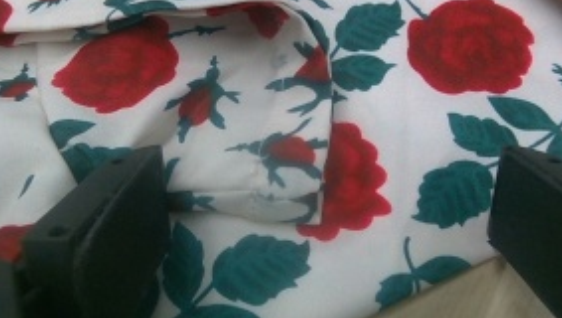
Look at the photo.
<question>what is distance of point (483, 293) to the camera
A) 4 cm
B) 7 cm
C) 10 cm</question>
<answer>C)</answer>
<question>Can you estimate how far point (483, 293) is from point (201, 28)?
A) 6 cm
B) 10 cm
C) 3 cm
D) 17 cm</question>
<answer>B)</answer>
<question>Point (201, 28) is how far from the camera?
A) 12 cm
B) 7 cm</question>
<answer>A)</answer>
<question>Find the depth of point (145, 42).
A) 11 cm
B) 6 cm</question>
<answer>A)</answer>
<question>Tell me the distance between the camera and point (469, 114).
A) 22 cm
B) 12 cm</question>
<answer>B)</answer>
<question>How far from the camera would you say point (122, 94) is?
A) 11 cm
B) 20 cm</question>
<answer>A)</answer>
